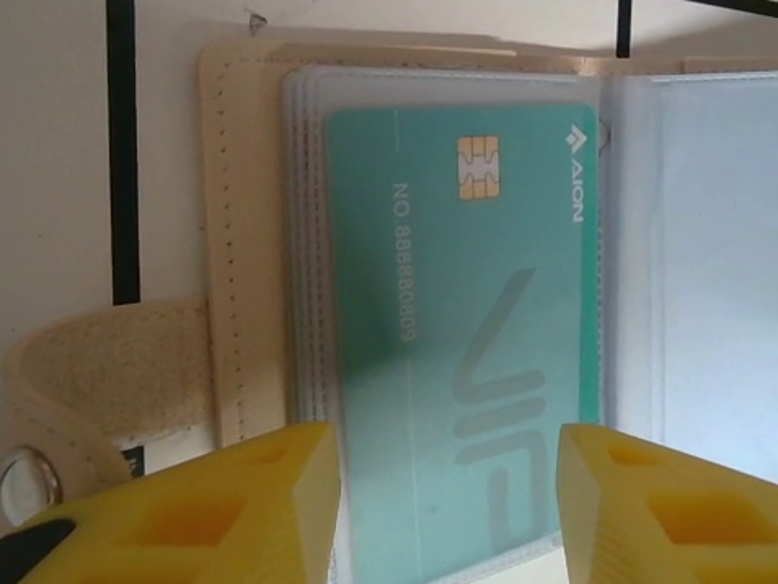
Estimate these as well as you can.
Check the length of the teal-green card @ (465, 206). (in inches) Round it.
3in.
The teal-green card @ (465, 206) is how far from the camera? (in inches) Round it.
5in.
